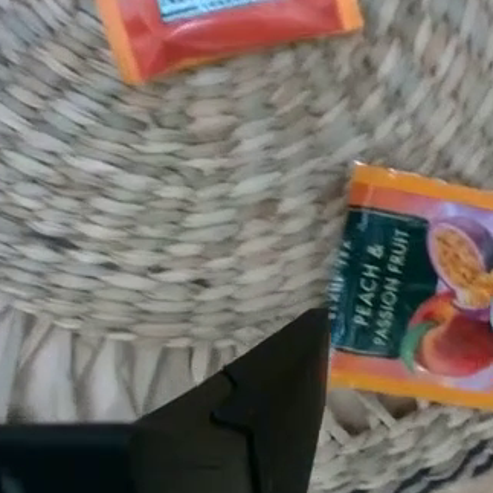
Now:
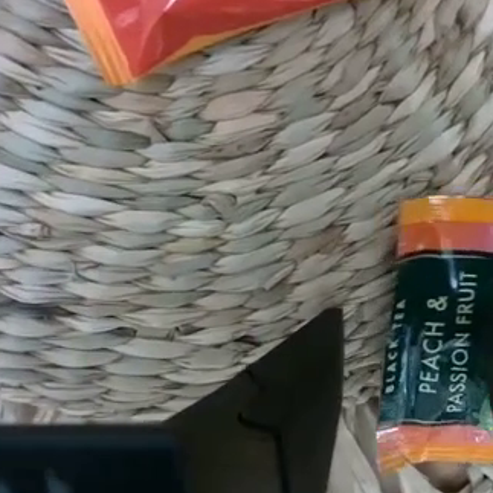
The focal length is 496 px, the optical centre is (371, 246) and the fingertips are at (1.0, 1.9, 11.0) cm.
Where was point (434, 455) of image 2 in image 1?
[361, 383]
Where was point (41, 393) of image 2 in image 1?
[44, 306]
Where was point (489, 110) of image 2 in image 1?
[386, 125]
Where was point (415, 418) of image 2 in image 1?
[349, 346]
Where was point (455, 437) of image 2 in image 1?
[380, 367]
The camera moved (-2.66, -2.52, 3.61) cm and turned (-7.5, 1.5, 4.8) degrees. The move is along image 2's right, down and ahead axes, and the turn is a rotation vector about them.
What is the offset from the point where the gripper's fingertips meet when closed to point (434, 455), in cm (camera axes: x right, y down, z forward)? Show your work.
Same point in image 1: (361, 383)
Lens distortion: small
Without the rotation = (361, 383) rotated by (7.5, -1.5, -4.8) degrees = (357, 316)
Parallax in y = 316 - 455 = -139 px
Pixels from centre = 316 - 246 = 70 px
Depth = (focal length · move down - pixels from centre · move ahead) / parallax = (496 · (-2.52) - 70 · 3.61) / (-139) = (-1249.92 - 252.7) / (-139) = -1502.62 / (-139) = 10.8 cm
Right of the camera = (x - centre x) · depth / focal length = (434 - 371) · 10.8 / 496 = 1.4 cm
Down from the camera = (y - centre y) · depth / focal length = (455 - 246) · 10.8 / 496 = 4.6 cm
Offset = (right, down, depth) - fingertips = (1.4, 4.6, 10.8) - (1.0, 1.9, 11.0) = (0.4, 2.7, -0.2) cm
Would closing now pinch that exact spot? no
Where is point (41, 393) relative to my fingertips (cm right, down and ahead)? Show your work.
Same point in image 1: (44, 306)
Lens distortion: small
Without the rotation = (44, 306) rotated by (7.5, -1.5, -4.8) degrees = (32, 269)
Parallax in y = 269 - 393 = -124 px
Pixels from centre = 269 - 246 = 23 px
Depth = (focal length · move down - pixels from centre · move ahead) / parallax = (496 · (-2.52) - 23 · 3.61) / (-124) = (-1249.92 - 83.03) / (-124) = -1332.95 / (-124) = 10.7 cm
Right of the camera = (x - centre x) · depth / focal length = (41 - 371) · 10.7 / 496 = -7.1 cm
Down from the camera = (y - centre y) · depth / focal length = (393 - 246) · 10.7 / 496 = 3.2 cm
Offset = (right, down, depth) - fingertips = (-7.1, 3.2, 10.7) - (1.0, 1.9, 11.0) = (-8.1, 1.3, -0.3) cm
Would closing now pinch that exact spot? no
